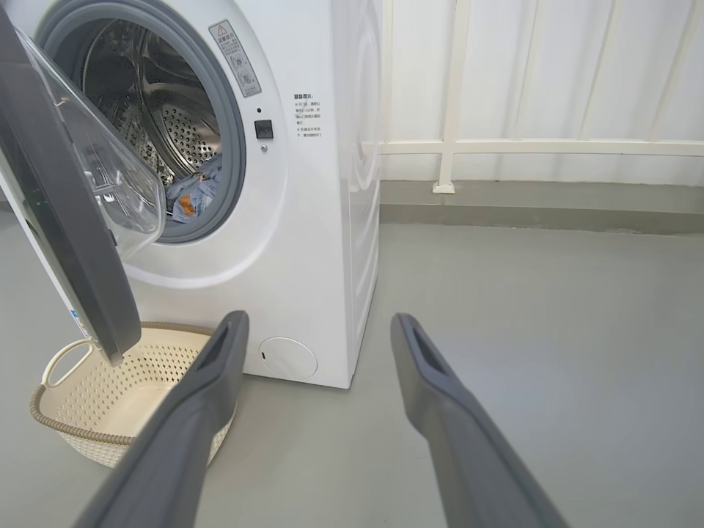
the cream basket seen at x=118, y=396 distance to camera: 61.1 cm
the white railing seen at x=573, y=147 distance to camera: 114.3 cm
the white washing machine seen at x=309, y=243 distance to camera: 47.5 cm
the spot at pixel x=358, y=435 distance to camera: 56.5 cm
